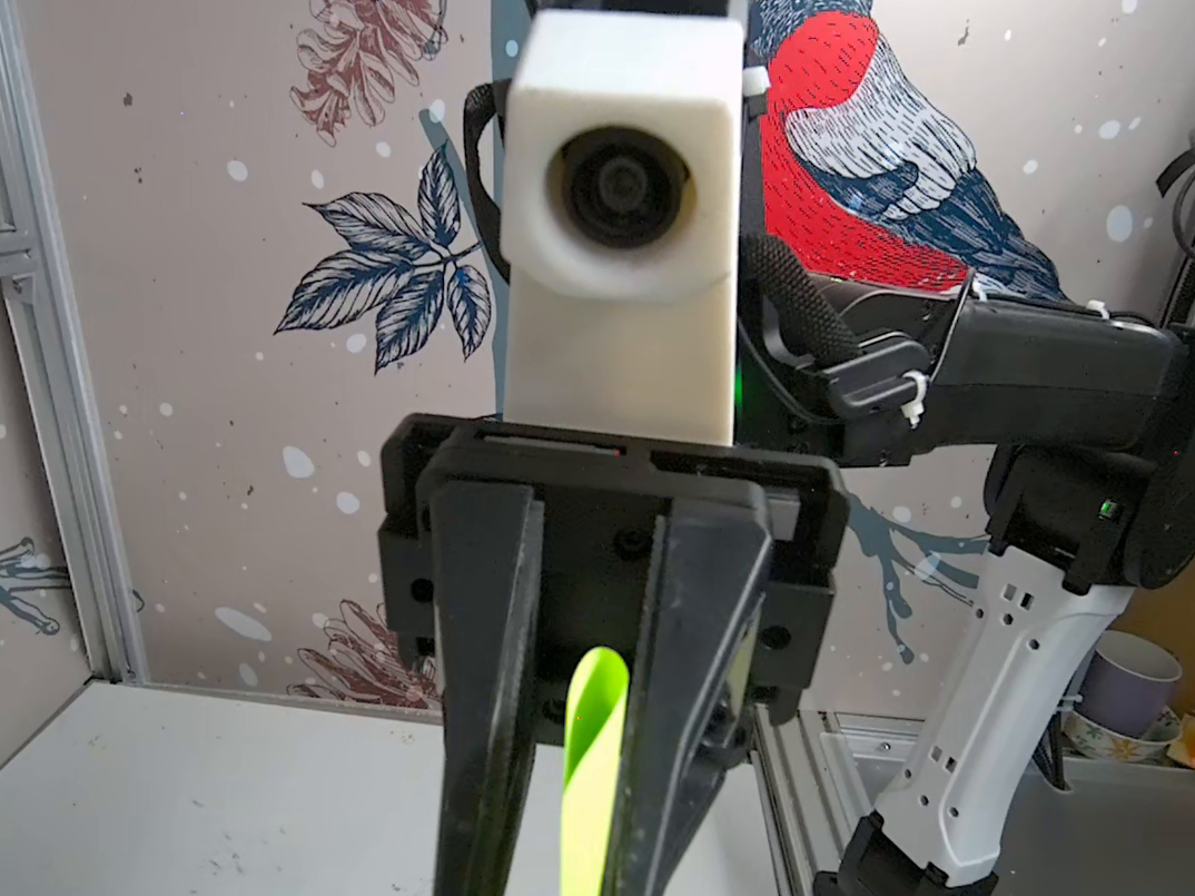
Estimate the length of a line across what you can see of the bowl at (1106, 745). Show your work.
Physical span ≈ 11.6 cm
Edge pixels: (1065, 735), (1178, 735)
Span in pixels = 1178 − 1065 = 113 px
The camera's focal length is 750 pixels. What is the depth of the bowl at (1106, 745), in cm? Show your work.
Depth = focal length × physical span / span in pixels = 750 × 11.6 / 113 = 77.0 cm
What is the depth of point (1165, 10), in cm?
56.6
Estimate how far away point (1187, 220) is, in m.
0.573
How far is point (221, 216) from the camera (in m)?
0.664
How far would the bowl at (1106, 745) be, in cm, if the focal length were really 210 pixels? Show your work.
Depth = focal length × physical span / span in pixels = 210 × 11.6 / 113 = 21.6 cm
